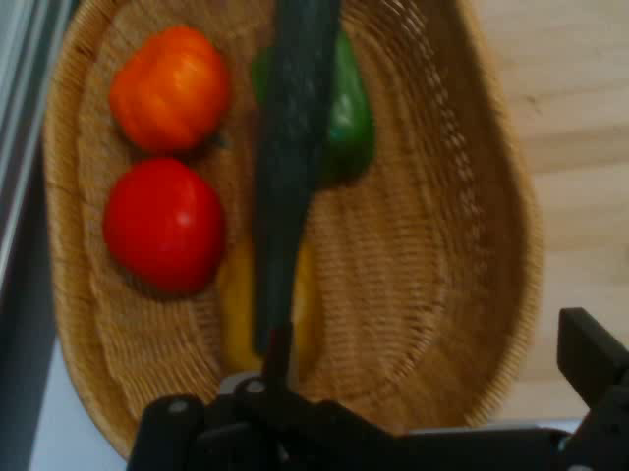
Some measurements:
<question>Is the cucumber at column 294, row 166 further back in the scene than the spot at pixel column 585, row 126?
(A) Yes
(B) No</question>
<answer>B</answer>
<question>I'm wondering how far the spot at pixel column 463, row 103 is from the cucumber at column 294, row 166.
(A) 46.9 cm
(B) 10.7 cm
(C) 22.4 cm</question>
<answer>B</answer>
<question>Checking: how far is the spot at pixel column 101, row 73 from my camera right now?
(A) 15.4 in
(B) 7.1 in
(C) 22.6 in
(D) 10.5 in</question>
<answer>A</answer>
